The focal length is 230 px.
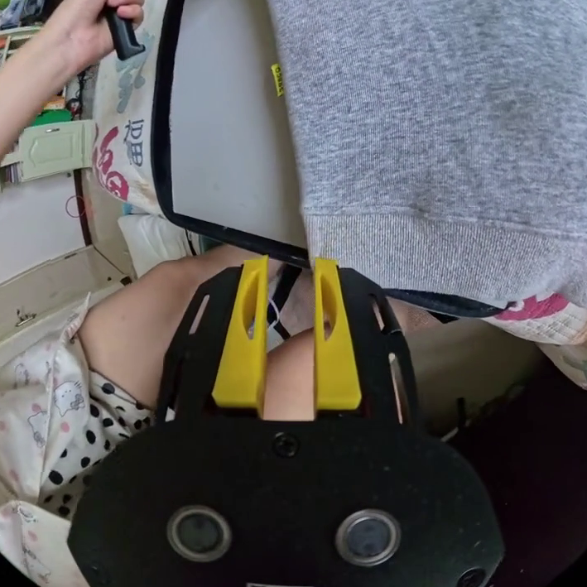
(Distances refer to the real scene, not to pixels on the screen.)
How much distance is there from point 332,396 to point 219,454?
34 millimetres

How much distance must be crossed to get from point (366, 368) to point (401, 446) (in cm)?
2.8

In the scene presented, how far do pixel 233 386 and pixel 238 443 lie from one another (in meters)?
0.020

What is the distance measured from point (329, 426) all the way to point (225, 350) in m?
0.042

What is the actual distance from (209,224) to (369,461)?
1.062 ft

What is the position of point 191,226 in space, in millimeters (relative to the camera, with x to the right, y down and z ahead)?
(-154, -98, 320)

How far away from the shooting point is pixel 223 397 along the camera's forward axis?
6.4 centimetres

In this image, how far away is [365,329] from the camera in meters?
0.083

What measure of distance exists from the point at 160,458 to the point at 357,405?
54 mm

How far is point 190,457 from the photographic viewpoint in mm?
45

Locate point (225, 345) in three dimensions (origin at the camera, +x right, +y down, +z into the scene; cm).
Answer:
(-2.3, 1.8, 7.7)

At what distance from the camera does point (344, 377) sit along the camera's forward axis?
0.069 meters

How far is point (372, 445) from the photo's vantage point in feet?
0.157

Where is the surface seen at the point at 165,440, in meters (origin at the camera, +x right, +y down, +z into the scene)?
(-0.032, 0.038, 0.047)

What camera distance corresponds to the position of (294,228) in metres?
0.246

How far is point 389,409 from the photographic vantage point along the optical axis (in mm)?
60

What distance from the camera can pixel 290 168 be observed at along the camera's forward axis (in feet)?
0.705

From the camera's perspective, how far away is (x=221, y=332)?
8.2 centimetres
